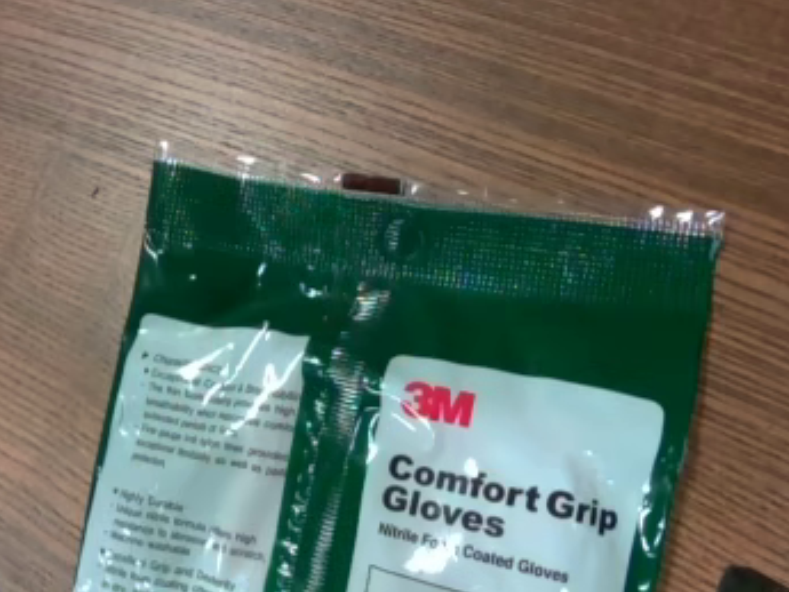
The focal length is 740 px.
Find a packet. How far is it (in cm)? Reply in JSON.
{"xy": [408, 376], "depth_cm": 16.8}
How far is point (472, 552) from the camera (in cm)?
15.6
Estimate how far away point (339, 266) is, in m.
0.182
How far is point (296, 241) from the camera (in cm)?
18.7
